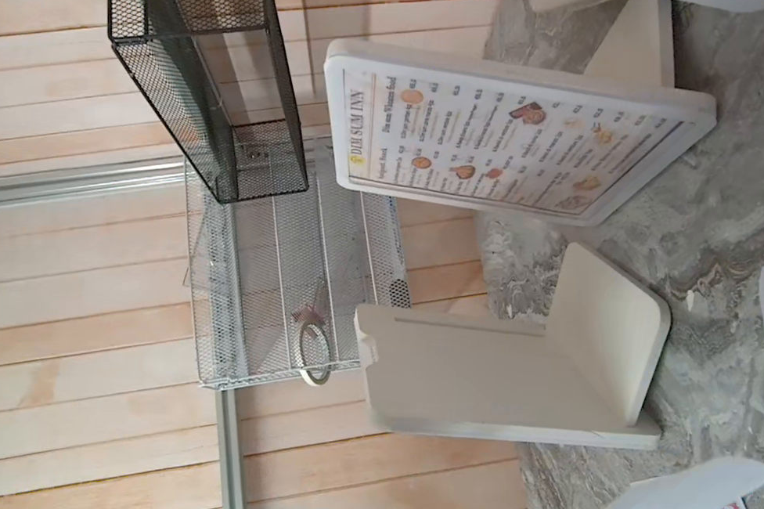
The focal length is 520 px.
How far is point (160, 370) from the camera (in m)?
0.84
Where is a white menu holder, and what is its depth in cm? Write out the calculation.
Pixel: (488, 379)
Edge pixels: (356, 329), (660, 350)
Size in the image = sqrt((660 - 356)^2 + (350 - 329)^2) = 305 px
Actual size: about 23.6 cm
Distance = focal length * actual size / size in the image = 520 * 23.6 / 305 = 40.2 cm
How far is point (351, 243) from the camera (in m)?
0.78
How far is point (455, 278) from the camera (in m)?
0.88
